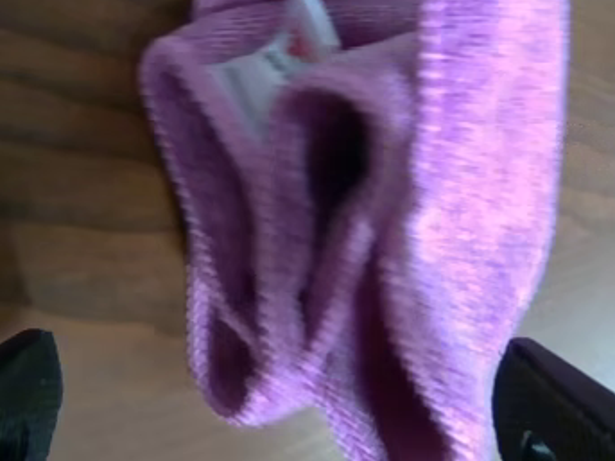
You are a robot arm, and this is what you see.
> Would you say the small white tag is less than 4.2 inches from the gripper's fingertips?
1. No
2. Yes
2
